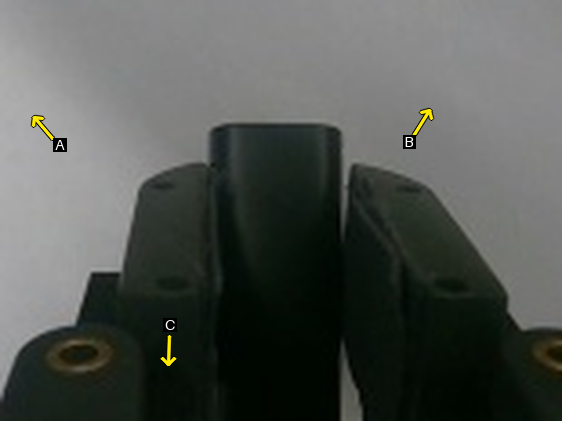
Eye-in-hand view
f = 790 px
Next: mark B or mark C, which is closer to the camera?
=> mark C
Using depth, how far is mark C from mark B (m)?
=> 0.10 m
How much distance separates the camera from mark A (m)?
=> 0.15 m
